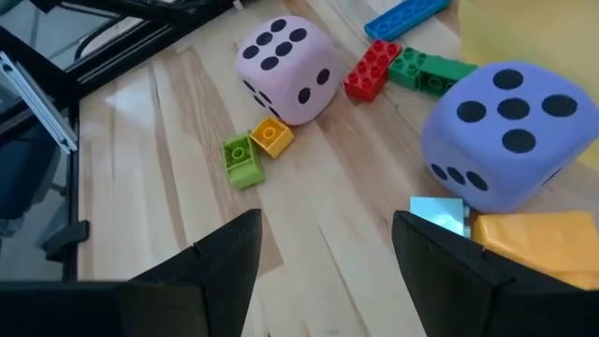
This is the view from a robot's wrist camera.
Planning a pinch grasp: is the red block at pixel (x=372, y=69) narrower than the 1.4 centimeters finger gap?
Nope
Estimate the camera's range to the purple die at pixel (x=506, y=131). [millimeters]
184
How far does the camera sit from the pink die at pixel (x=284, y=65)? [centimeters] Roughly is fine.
27
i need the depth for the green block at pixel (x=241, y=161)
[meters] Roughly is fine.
0.31
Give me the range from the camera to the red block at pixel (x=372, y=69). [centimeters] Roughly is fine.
31
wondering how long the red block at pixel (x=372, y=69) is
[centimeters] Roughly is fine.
7
